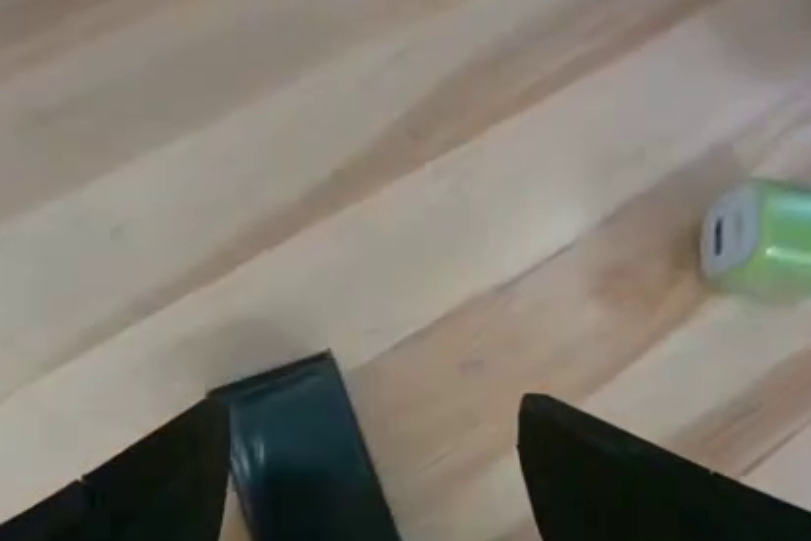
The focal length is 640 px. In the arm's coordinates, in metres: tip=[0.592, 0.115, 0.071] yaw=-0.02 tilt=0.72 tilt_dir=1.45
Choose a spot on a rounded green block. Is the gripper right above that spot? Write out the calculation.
Rounded green block: at (790, 239)
Where the gripper would land: (350, 469)
Gap right in the picture ≈ 0.127 m
Gap up in the picture ≈ 0.065 m
Picture right, in the arm's axes = (cos(yaw), sin(yaw)) = (cos(-0.02), sin(-0.02)) = (1.000, -0.020)
Picture up, in the arm's axes = (-sin(yaw), cos(yaw)) = (0.020, 1.000)
Move = gap right · picture right + gap up · picture up = 0.127 · (1.000, -0.020) + 0.065 · (0.020, 1.000) = (0.128, 0.062) m
New position = tip + move = (0.592, 0.115) + (0.128, 0.062) = (0.720, 0.177) m
Length of the move = √(0.128² + 0.062²) = 0.142 m
Lined up (within 0.02 m)? 0.142 ≥ 0.02, so no
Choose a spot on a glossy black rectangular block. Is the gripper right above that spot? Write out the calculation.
Glossy black rectangular block: at (306, 488)
Where the gripper would land: (350, 469)
Gap right in the picture ≈ -0.011 m
Gap up in the picture ≈ -0.005 m
Picture right, in the arm's axes = (cos(yaw), sin(yaw)) = (cos(-0.02), sin(-0.02)) = (1.000, -0.020)
Picture up, in the arm's axes = (-sin(yaw), cos(yaw)) = (0.020, 1.000)
Move = gap right · picture right + gap up · picture up = -0.011 · (1.000, -0.020) + (-0.005) · (0.020, 1.000) = (-0.011, -0.005) m
New position = tip + move = (0.592, 0.115) + (-0.011, -0.005) = (0.581, 0.110) m
Length of the move = √((-0.011)² + (-0.005)²) = 0.012 m
Lined up (within 0.02 m)? 0.012 < 0.02, so yes
